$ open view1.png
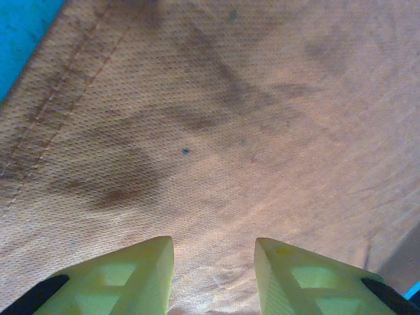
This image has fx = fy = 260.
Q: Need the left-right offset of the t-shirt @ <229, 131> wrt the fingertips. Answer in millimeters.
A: Right by 6 millimeters
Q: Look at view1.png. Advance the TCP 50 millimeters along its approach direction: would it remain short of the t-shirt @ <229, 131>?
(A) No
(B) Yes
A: A
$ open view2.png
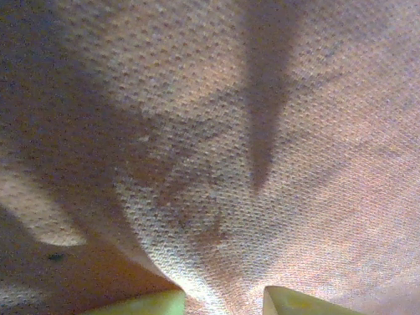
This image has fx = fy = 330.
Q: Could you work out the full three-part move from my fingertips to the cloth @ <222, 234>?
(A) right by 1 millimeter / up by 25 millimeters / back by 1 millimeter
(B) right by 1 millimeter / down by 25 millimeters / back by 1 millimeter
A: A
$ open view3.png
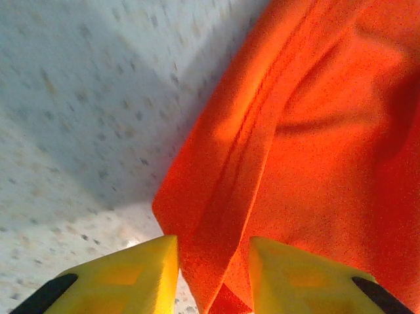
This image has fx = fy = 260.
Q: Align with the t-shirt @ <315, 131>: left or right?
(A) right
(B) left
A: A
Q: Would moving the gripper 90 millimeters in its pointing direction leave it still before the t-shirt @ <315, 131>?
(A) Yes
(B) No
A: B
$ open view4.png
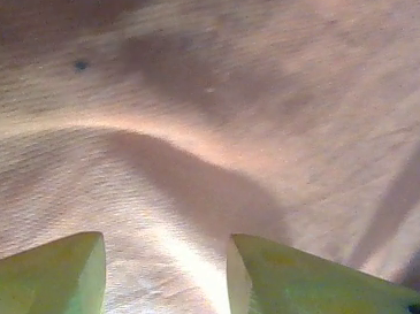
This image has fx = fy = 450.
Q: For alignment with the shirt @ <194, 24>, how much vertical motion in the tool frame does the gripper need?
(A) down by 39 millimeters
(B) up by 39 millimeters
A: B
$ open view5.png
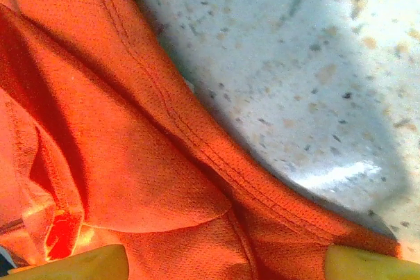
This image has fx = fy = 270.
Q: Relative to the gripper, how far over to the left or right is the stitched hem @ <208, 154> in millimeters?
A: Left by 6 millimeters
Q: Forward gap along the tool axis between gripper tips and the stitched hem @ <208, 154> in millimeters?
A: 16 millimeters
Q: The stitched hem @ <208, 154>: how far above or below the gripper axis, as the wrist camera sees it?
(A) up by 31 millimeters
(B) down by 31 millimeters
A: A
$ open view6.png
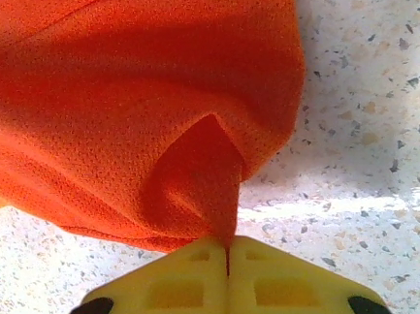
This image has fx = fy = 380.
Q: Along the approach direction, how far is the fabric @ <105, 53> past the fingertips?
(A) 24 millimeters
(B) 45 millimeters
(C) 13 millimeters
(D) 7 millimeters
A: B
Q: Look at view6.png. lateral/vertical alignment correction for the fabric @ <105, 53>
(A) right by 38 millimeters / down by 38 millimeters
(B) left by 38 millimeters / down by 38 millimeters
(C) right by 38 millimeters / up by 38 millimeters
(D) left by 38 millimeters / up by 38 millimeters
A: D
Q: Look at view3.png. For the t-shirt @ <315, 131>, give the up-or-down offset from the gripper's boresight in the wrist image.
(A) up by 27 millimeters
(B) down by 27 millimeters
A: A
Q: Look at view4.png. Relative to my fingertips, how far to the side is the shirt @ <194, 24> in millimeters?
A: Right by 6 millimeters
